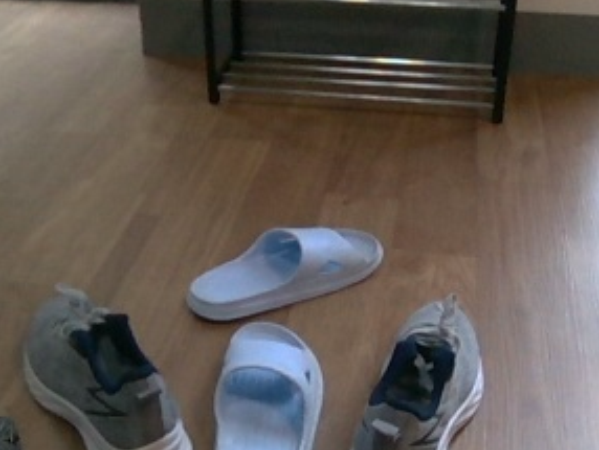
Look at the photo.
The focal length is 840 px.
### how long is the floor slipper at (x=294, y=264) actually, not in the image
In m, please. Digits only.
0.24

